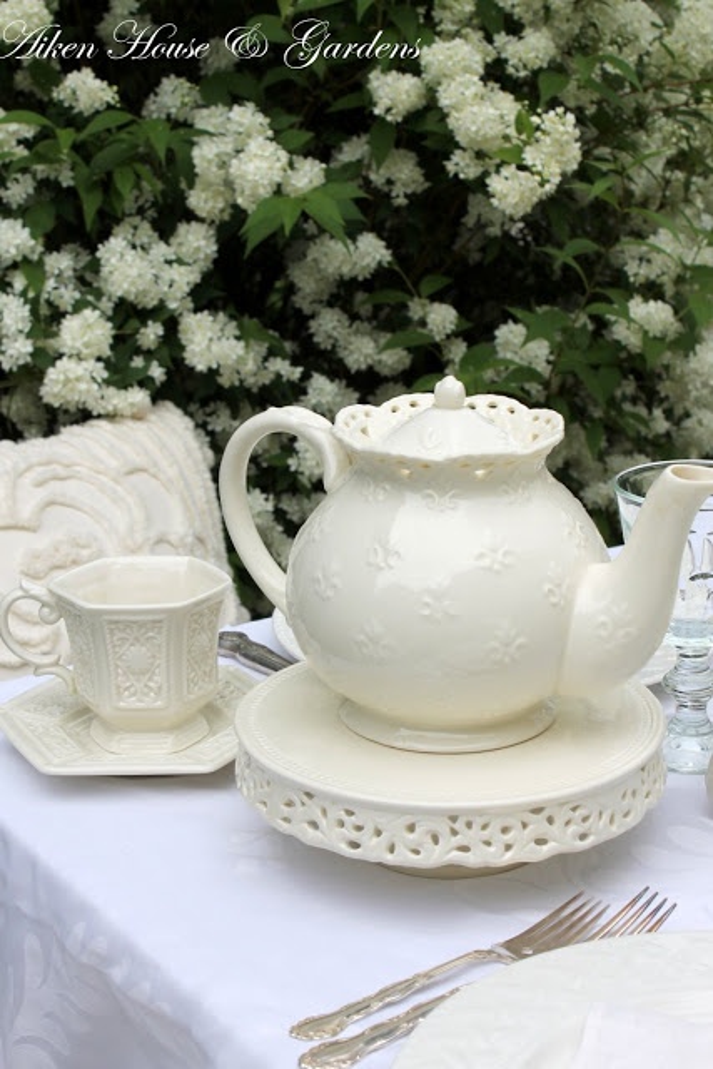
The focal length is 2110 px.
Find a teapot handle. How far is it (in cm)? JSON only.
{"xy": [239, 485], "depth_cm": 132.0}
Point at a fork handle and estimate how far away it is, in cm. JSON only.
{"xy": [384, 998], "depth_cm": 106.3}
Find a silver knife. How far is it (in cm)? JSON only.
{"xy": [251, 652], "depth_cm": 148.9}
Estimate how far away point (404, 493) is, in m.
1.185
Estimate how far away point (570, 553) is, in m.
1.179
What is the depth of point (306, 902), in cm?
116.0
